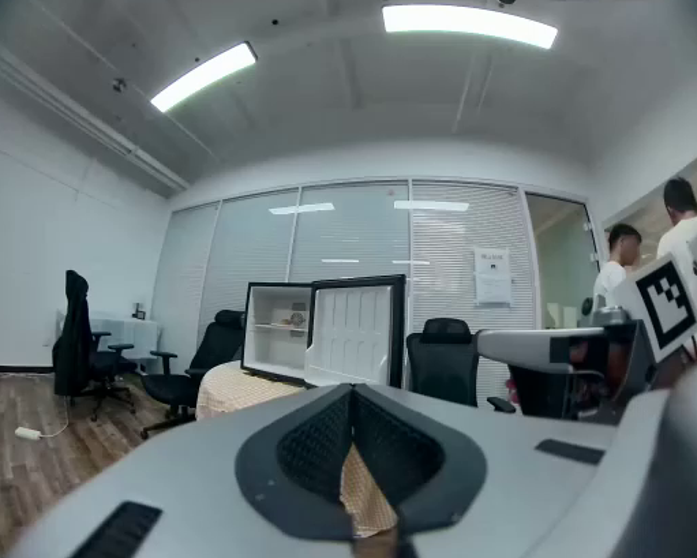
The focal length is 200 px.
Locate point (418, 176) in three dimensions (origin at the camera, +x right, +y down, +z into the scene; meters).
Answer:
(0.658, -0.973, 1.798)

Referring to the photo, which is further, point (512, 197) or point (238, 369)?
point (512, 197)

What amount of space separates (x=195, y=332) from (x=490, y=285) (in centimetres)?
292.0

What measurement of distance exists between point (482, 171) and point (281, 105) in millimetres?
2524

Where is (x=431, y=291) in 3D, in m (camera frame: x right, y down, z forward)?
(0.662, 0.096, 1.575)

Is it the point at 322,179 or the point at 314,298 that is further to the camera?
the point at 322,179

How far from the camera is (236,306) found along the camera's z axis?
1.877m

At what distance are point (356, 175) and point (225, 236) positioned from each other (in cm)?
157.5

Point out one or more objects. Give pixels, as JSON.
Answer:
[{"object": "plate", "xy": [293, 319]}]

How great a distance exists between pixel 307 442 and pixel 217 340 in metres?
1.986

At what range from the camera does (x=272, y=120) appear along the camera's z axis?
7.827 ft

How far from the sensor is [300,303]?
1157mm

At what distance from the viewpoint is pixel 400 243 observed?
171.0cm

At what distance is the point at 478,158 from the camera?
1727mm

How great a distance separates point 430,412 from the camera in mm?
71

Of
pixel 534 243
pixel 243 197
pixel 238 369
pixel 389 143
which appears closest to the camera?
pixel 238 369

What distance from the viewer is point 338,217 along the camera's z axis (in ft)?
6.169

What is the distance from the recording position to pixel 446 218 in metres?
1.679
